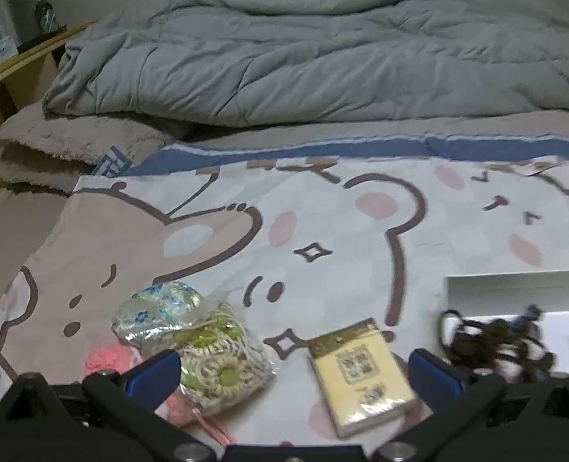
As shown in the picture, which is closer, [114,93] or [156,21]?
[114,93]

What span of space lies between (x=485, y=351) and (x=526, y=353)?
0.100 ft

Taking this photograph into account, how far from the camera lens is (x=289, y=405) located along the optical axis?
0.231 m

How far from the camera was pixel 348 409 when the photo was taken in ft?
0.656

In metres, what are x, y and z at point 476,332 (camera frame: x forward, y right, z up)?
(0.190, 0.121, -0.062)

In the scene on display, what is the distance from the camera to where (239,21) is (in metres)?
0.695

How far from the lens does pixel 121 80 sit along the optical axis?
1.825 feet

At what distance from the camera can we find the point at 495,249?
30.2 centimetres

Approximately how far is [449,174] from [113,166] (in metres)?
0.530

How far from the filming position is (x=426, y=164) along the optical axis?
40.3cm

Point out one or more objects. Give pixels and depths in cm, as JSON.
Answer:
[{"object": "flower bag", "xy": [219, 362], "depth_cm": 21.5}, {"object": "yellow box", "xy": [358, 376], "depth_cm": 21.5}, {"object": "white box", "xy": [549, 280], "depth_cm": 21.3}]

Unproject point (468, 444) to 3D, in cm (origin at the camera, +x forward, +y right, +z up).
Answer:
(4.8, 3.3, -3.8)

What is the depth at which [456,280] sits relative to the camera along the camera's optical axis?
233 mm

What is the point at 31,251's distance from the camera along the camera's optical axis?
19.46 inches

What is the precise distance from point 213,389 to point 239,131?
1.759 feet

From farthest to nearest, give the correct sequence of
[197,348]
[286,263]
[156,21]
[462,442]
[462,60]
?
1. [156,21]
2. [462,60]
3. [286,263]
4. [197,348]
5. [462,442]

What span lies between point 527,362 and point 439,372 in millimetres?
129

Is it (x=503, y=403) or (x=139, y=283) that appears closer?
(x=503, y=403)
